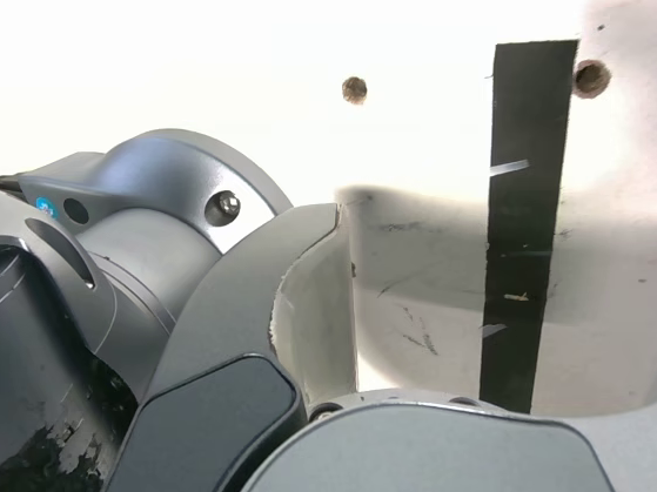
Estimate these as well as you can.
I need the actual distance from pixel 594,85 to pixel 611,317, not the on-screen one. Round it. Straight line: 8 cm.
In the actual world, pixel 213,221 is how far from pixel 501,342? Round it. Close to 12 cm.
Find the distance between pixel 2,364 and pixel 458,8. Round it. Close to 14 cm.
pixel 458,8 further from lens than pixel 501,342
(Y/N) N
